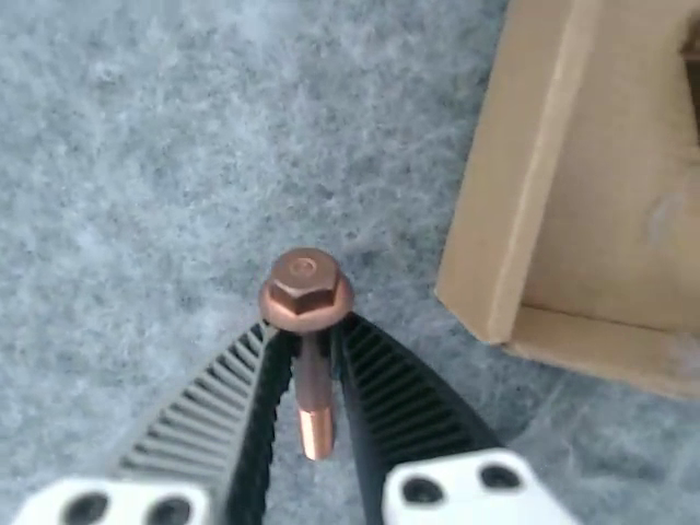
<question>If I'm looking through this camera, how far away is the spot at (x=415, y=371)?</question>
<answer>Depth: 9.8cm.</answer>
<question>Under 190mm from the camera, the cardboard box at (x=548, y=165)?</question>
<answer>yes</answer>
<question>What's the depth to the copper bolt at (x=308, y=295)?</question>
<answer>The copper bolt at (x=308, y=295) sits about 9.8cm away.</answer>
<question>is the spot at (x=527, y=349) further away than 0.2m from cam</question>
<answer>no</answer>
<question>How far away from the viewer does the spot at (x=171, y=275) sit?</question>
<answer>I'd estimate 12.9cm.</answer>
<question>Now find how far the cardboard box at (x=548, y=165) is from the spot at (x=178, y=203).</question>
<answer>Roughly 8.7cm in a straight line.</answer>
